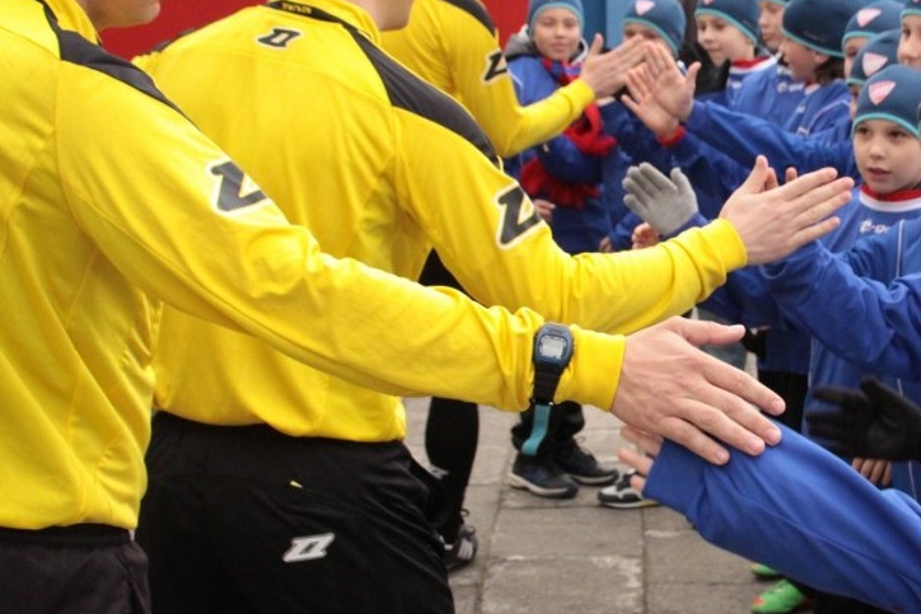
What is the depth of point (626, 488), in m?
6.625
